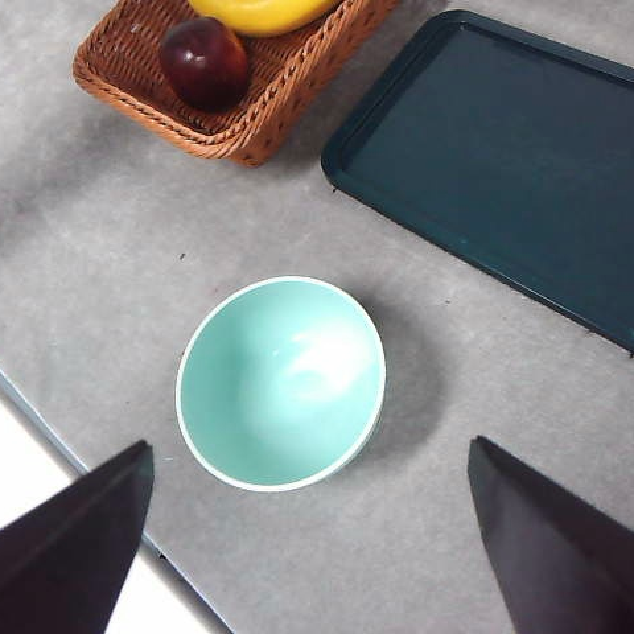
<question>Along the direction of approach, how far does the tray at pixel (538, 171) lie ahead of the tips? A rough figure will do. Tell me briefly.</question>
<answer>Around 28 centimeters to go.</answer>
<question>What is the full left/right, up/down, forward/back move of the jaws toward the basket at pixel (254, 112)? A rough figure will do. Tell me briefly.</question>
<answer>I'd say 4 centimeters left, 5 centimeters up and 31 centimeters forward.</answer>
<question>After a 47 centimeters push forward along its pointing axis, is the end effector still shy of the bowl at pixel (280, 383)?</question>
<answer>Nope.</answer>
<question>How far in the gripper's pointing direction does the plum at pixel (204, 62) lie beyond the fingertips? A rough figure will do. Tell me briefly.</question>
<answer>36 centimeters from the fingertips.</answer>
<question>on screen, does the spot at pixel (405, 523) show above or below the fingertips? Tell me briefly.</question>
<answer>The spot at pixel (405, 523) appears below the fingertips in the photo.</answer>
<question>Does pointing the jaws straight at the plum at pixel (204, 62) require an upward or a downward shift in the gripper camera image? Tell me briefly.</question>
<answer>Up in the wrist-cam view.</answer>
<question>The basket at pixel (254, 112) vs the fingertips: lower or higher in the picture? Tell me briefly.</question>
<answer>In the picture, the basket at pixel (254, 112) appears higher than the fingertips.</answer>
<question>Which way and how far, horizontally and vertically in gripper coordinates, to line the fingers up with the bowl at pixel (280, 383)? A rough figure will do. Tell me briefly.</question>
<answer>Shift 2 centimeters left and 10 centimeters down.</answer>
